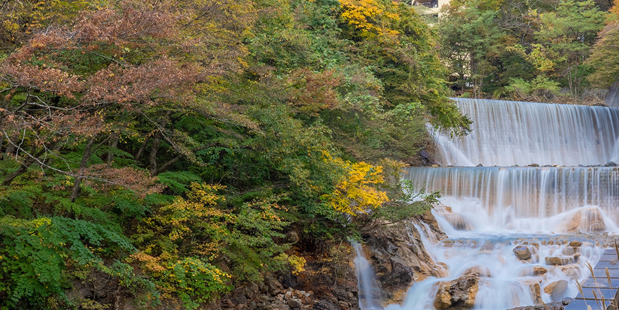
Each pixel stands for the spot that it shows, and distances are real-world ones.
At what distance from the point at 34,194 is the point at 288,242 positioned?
531 cm

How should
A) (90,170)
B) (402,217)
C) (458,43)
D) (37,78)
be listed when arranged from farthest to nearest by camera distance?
1. (458,43)
2. (402,217)
3. (90,170)
4. (37,78)

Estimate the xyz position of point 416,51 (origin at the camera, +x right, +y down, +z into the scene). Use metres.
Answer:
(3.52, -3.41, 20.38)

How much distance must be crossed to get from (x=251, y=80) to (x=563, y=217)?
13.2 m

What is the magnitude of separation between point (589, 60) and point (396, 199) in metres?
20.8

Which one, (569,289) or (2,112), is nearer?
(2,112)

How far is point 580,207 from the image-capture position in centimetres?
2054

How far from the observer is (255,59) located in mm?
12715

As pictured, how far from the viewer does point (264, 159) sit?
11104 mm

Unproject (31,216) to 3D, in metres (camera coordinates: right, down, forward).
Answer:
(-3.69, 0.81, 8.96)

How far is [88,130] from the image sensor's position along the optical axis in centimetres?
745

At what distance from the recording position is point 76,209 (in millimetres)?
9030

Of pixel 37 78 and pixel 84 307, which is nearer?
pixel 37 78

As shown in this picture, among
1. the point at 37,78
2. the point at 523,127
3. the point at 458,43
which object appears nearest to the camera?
the point at 37,78

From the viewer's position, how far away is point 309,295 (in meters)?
12.8

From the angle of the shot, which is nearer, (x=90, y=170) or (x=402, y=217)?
(x=90, y=170)

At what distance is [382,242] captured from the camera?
15460mm

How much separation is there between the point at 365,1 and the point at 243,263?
11.1 metres

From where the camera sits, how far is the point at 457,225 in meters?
19.8

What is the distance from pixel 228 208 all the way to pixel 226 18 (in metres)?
3.23

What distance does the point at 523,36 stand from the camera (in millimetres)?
38271

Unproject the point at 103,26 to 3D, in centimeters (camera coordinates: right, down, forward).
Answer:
(-243, -154, 773)

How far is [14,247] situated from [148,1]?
12.3 ft
